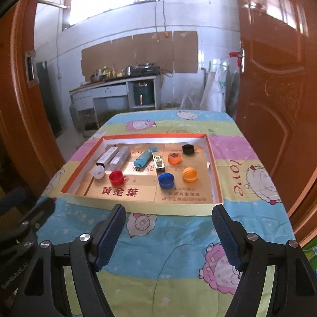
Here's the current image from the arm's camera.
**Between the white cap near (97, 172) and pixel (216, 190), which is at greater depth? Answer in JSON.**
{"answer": "white cap near (97, 172)"}

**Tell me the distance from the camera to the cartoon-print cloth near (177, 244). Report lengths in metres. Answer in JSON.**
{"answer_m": 0.186}

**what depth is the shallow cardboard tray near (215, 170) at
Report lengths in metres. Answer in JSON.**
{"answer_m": 0.261}

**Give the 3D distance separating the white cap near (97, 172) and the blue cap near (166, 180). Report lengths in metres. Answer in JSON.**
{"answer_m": 0.153}

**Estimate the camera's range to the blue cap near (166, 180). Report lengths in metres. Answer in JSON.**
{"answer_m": 0.280}

